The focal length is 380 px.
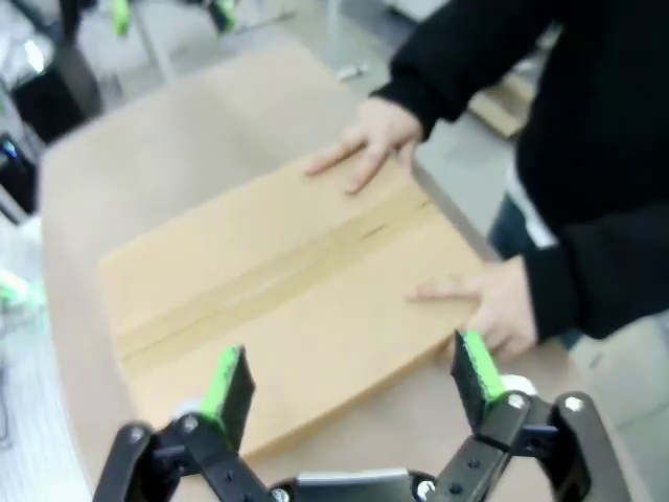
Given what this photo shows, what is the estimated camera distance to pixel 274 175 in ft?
1.338

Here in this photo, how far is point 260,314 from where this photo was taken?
0.331 m

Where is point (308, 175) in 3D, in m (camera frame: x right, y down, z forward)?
(-0.029, -0.091, 0.407)

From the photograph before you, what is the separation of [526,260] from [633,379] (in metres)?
1.450

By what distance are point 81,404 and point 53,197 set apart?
386mm

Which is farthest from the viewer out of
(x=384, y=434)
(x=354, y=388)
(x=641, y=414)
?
(x=641, y=414)

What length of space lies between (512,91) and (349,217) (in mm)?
1810

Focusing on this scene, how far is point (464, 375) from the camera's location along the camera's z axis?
0.121 metres

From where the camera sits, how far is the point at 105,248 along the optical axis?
0.487 meters

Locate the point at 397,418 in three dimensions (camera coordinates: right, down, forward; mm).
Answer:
(66, 169, 377)

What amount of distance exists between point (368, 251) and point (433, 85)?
22.6cm

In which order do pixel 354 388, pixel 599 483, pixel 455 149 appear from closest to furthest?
pixel 599 483, pixel 354 388, pixel 455 149

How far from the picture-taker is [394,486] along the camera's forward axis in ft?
0.254

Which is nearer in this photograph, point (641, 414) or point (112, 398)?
point (112, 398)

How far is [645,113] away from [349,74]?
6.369ft

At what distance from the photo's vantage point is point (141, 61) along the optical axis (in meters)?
2.166

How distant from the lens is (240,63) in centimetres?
70.4

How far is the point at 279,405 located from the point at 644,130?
453mm

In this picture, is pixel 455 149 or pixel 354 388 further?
pixel 455 149

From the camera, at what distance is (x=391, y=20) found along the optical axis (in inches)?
91.52

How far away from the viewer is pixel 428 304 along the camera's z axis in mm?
328

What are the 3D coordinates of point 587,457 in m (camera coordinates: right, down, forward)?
(0.059, 0.046, 0.066)

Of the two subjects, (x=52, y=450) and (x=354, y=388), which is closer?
(x=354, y=388)
